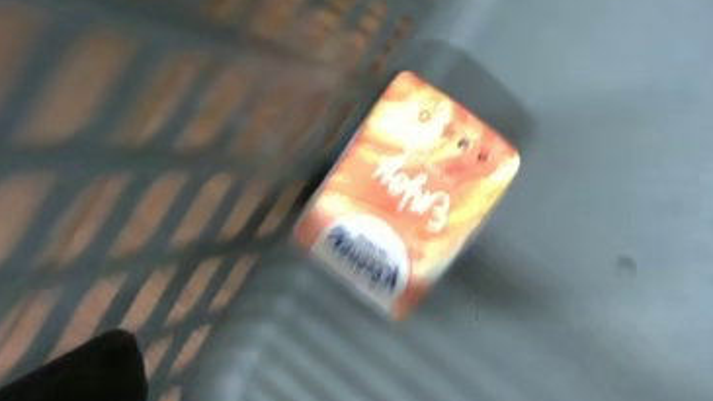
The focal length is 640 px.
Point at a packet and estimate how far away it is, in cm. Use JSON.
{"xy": [407, 196], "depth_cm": 22.8}
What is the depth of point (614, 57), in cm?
24.0
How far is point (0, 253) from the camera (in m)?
0.137
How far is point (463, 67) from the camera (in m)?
0.252
